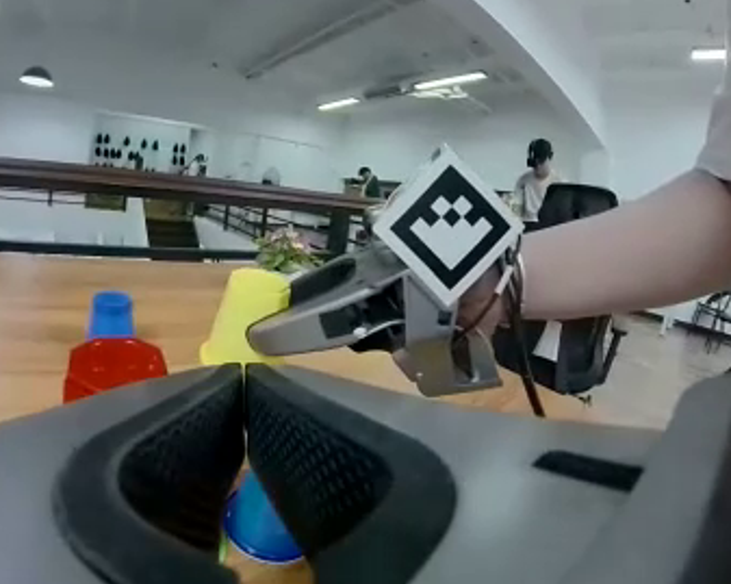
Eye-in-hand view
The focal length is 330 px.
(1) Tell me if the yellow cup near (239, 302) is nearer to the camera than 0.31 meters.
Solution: Yes
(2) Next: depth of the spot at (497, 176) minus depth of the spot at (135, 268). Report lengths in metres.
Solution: 4.18 meters
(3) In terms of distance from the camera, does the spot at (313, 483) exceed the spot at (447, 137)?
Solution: No
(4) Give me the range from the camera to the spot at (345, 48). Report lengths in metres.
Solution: 4.02 meters
